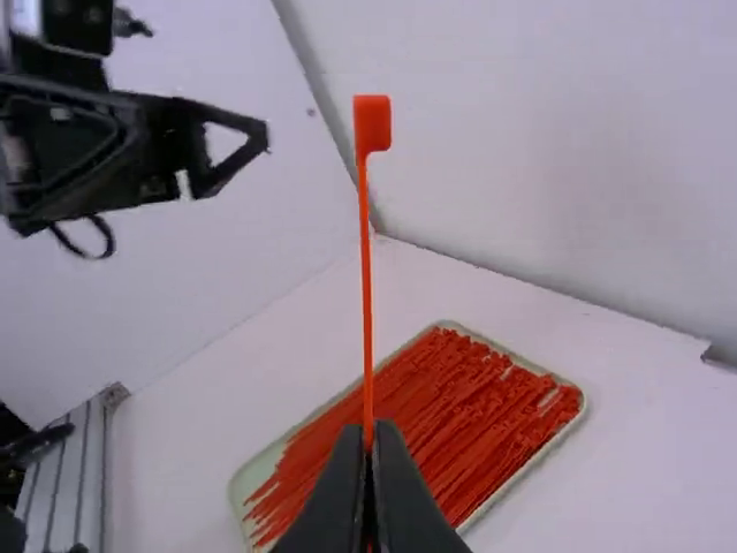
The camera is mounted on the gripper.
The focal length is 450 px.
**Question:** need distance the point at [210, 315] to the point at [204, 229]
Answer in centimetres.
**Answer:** 17.3

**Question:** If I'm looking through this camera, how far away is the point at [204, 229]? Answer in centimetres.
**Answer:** 86.7

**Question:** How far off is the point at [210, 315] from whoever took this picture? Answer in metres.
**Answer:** 0.911

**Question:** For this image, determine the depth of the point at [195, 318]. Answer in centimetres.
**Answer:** 89.9

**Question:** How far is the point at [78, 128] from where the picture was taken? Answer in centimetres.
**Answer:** 21.2

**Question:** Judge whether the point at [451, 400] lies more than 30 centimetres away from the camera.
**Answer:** yes

